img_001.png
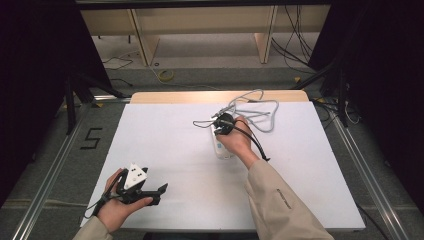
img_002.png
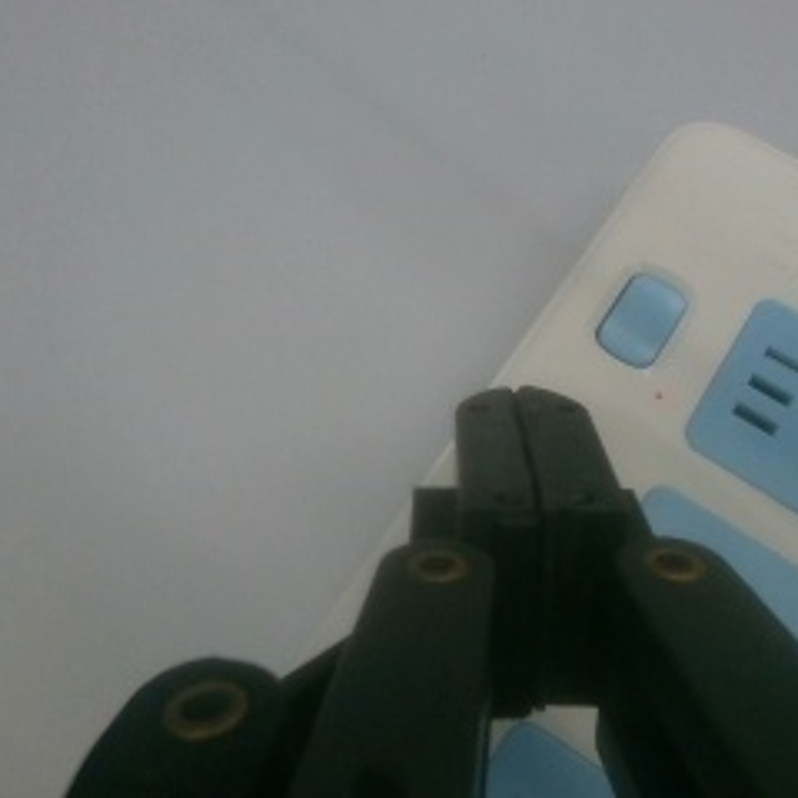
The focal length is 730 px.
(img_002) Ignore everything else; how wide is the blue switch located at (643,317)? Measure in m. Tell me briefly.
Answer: I'd say 0.011 m.
